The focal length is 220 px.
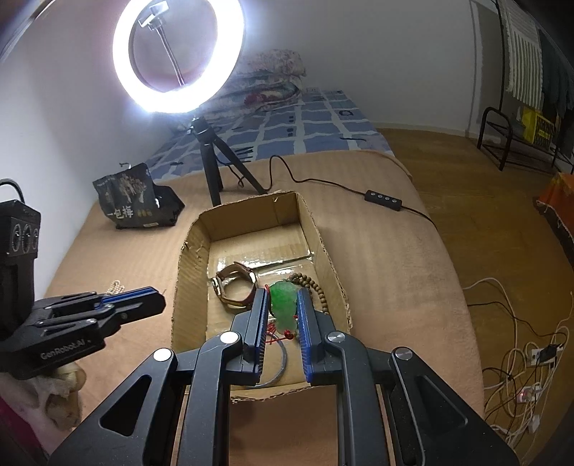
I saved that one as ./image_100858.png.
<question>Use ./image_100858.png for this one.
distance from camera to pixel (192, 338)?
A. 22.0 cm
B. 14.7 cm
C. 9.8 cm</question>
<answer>A.</answer>
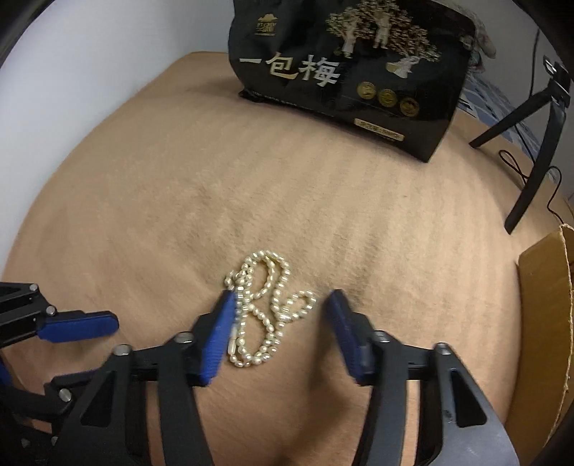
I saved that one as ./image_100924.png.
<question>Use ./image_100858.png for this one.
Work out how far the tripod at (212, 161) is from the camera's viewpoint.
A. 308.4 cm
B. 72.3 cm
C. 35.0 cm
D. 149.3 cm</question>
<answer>C.</answer>
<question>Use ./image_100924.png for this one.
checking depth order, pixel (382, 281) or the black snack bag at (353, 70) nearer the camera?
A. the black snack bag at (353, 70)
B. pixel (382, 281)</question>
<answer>B.</answer>
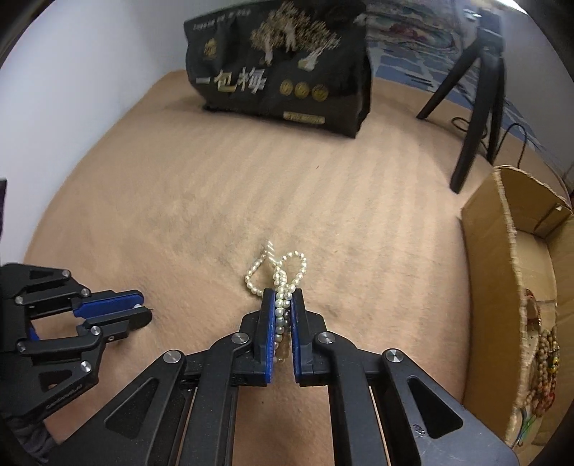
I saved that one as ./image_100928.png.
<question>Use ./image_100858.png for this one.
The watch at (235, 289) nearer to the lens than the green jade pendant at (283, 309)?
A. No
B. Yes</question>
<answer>A.</answer>
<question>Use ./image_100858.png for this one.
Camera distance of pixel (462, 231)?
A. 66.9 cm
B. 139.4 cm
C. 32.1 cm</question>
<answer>A.</answer>
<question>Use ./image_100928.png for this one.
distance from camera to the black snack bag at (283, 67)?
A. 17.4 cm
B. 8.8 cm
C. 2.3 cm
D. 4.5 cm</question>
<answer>A.</answer>
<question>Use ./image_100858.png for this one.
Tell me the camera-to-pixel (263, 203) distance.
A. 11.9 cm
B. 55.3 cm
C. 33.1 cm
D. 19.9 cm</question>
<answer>C.</answer>
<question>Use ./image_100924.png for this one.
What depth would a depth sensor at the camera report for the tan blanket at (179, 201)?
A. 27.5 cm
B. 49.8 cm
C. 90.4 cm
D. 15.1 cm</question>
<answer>D.</answer>
